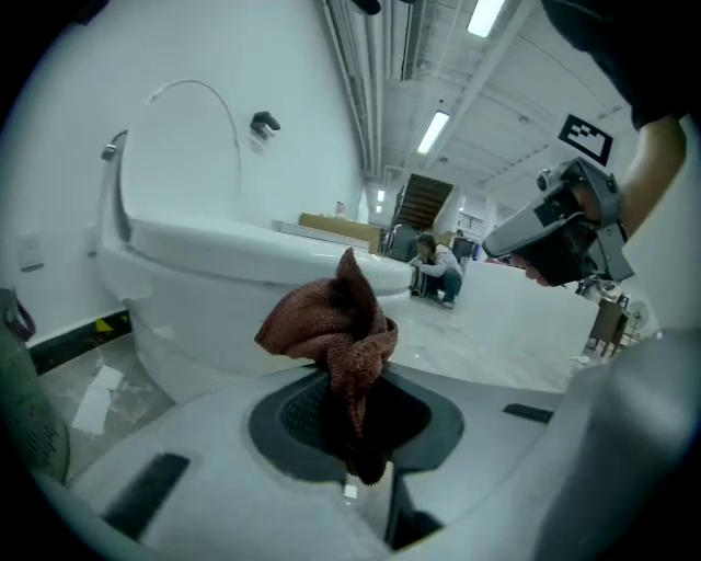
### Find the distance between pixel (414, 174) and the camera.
3.81 m

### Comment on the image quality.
The image has strong fisheye distortion with dark corners, a cool greenish tint and some softness.

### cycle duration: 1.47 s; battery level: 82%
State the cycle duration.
1.47 s

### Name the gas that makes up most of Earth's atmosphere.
Nitrogen

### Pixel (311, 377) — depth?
0.08 m

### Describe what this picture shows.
A gripper holds a brown cloth near a white toilet in a large indoor space, with a person crouching in the background and a hand holding a grey device at the right.

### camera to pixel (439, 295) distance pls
2.12 m

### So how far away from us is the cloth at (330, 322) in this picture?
0.10 m

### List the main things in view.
Toilet, brown cloth, gripper, hand-held device, crouching person, ceiling lights

